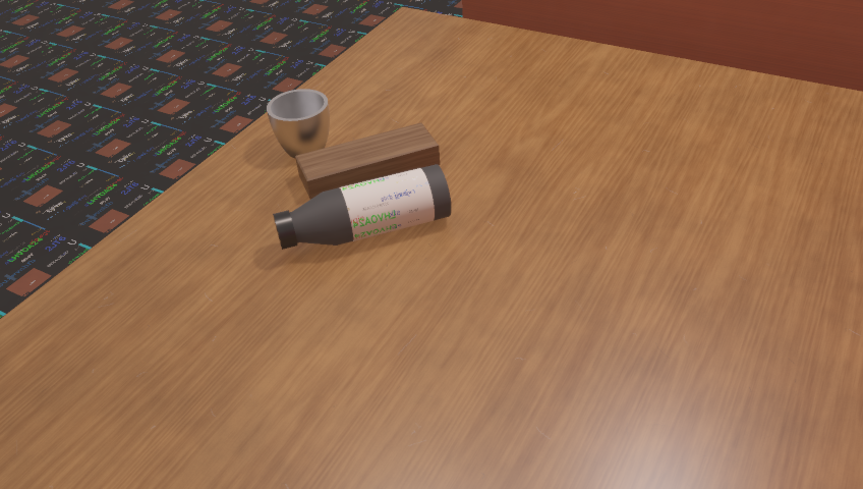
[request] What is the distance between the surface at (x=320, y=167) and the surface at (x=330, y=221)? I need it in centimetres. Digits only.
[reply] 9.3
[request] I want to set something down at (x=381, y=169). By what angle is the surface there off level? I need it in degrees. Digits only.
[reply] 90
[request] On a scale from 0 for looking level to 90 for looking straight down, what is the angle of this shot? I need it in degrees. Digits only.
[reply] 41
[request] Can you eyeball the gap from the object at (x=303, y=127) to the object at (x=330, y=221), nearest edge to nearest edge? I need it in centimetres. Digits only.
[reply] 9.6
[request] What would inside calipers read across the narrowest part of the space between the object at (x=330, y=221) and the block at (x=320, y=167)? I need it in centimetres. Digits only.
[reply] 3.7
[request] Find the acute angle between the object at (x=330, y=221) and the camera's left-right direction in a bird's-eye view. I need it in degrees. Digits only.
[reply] 18
